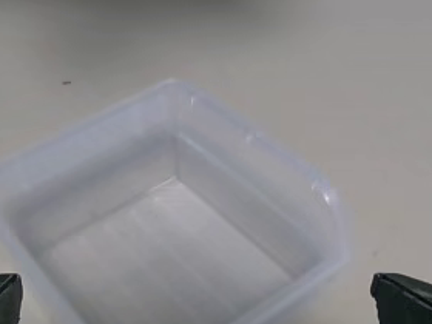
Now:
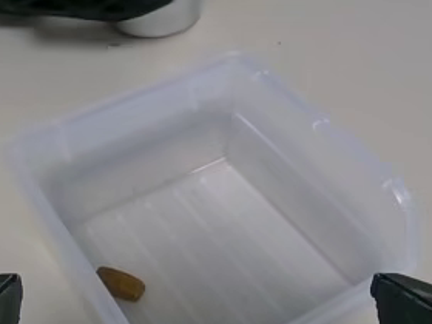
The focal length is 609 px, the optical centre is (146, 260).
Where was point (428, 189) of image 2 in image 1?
[360, 188]
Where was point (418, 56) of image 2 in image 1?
[345, 68]
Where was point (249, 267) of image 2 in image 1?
[202, 274]
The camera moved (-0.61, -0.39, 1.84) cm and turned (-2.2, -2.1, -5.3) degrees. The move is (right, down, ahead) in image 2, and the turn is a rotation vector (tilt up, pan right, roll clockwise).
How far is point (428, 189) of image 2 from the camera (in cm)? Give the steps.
Same point in image 1: (360, 188)
Lens distortion: small
With the camera's turn undone = (360, 188) rotated by (2.2, 2.1, 5.3) degrees = (393, 185)
Parallax in x = 393 - 428 = -35 px
Pixels from centre = 393 - 146 = 247 px
Depth = (focal length · move right - pixels from centre · move ahead) / parallax = (609 · (-0.61) - 247 · 1.84) / (-35) = (-371.49 - 454.48) / (-35) = -825.97 / (-35) = 23.6 cm
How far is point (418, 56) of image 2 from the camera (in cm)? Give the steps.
Same point in image 1: (345, 68)
Lens distortion: too large to triangulate
Depth by eye ≈ 29.1 cm
